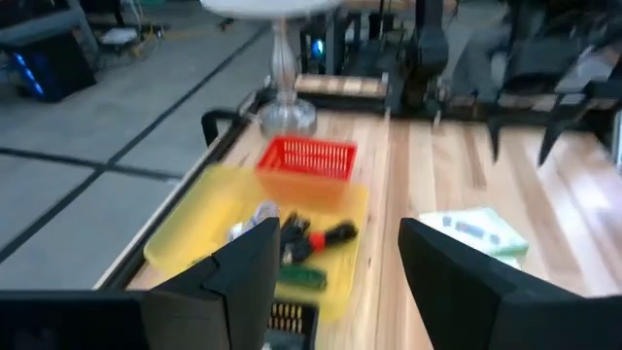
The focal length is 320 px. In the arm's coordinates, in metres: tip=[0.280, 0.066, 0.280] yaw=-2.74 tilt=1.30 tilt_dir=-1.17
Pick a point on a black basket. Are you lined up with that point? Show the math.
Black basket: at (293, 321)
Where the gripper would land, going straight down: below the image
Gap right in the image ≈ -0.040 m
Gap up in the image ≈ 0.110 m
Image right, in the arm's axes = (cos(yaw), sin(yaw)) = (cos(-2.74), sin(-2.74)) = (-0.920, -0.391)
Image up, in the arm's axes = (-sin(yaw), cos(yaw)) = (0.391, -0.920)
Move = gap right * image right + gap up * image up = -0.040 * (-0.920, -0.391) + 0.110 * (0.391, -0.920) = (0.080, -0.086) m
New position = tip + move = (0.280, 0.066) + (0.080, -0.086) = (0.360, -0.020) m
Distance to move = sqrt(0.080^2 + (-0.086)^2) = 0.117 m
Lined up (within 0.02 m)? 0.117 >= 0.02, so no
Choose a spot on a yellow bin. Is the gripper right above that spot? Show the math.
Yellow bin: at (229, 190)
Where the gripper would land, going straight down: below the image
Gap right in the image ≈ -0.155 m
Gap up in the image ≈ 0.334 m
Image right, in the arm's axes = (cos(yaw), sin(yaw)) = (cos(-2.74), sin(-2.74)) = (-0.920, -0.391)
Image up, in the arm's axes = (-sin(yaw), cos(yaw)) = (0.391, -0.920)
Move = gap right * image right + gap up * image up = -0.155 * (-0.920, -0.391) + 0.334 * (0.391, -0.920) = (0.273, -0.247) m
New position = tip + move = (0.280, 0.066) + (0.273, -0.247) = (0.553, -0.181) m
Distance to move = sqrt(0.273^2 + (-0.247)^2) = 0.368 m
Lined up (within 0.02 m)? 0.368 >= 0.02, so no
